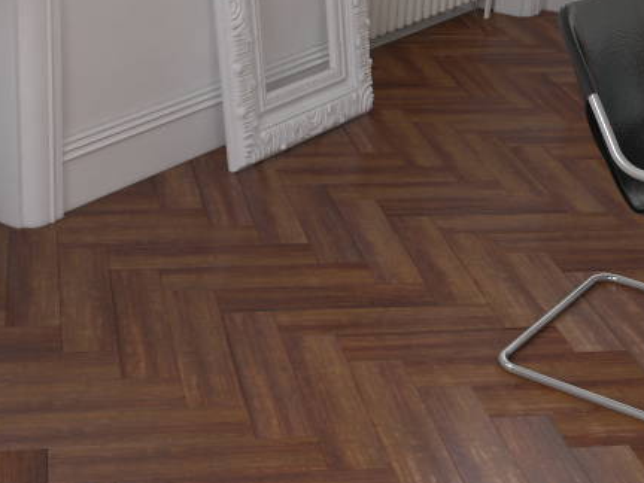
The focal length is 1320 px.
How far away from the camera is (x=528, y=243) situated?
3.87m

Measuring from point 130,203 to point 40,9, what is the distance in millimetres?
699

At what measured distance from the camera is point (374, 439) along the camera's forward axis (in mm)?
2875

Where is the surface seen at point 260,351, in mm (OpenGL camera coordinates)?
(-150, -263, -3191)

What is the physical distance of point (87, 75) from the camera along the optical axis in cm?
378

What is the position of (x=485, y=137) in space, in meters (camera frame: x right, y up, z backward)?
(0.57, 0.37, -4.68)

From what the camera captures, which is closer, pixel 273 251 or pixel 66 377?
pixel 66 377

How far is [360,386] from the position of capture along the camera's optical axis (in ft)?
10.1

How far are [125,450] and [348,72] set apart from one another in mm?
2266

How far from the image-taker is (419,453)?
2.84 m

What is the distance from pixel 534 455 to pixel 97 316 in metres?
1.13

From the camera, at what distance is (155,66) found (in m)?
4.04

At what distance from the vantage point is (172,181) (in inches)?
163

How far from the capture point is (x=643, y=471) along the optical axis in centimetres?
283

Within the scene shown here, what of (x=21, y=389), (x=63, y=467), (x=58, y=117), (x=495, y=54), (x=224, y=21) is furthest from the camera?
(x=495, y=54)

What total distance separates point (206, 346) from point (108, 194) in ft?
3.20

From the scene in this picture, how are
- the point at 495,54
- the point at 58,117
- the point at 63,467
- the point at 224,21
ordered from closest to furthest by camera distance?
1. the point at 63,467
2. the point at 58,117
3. the point at 224,21
4. the point at 495,54

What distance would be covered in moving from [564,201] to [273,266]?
1.07m

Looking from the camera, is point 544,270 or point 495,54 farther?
point 495,54

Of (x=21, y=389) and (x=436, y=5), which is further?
(x=436, y=5)

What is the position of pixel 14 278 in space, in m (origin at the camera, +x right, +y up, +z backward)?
(-0.81, -0.10, -3.45)

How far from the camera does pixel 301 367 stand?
313 cm

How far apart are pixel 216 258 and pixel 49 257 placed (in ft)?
1.50
